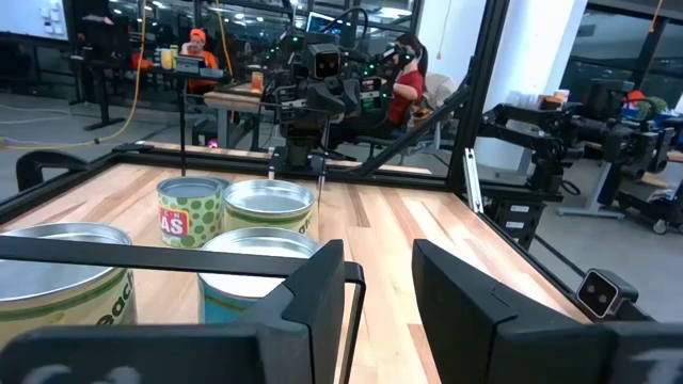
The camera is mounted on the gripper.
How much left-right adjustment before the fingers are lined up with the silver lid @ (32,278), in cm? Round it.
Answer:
About 14 cm left.
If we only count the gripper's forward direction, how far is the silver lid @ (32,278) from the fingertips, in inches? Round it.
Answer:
Roughly 1 in ahead of the tips.
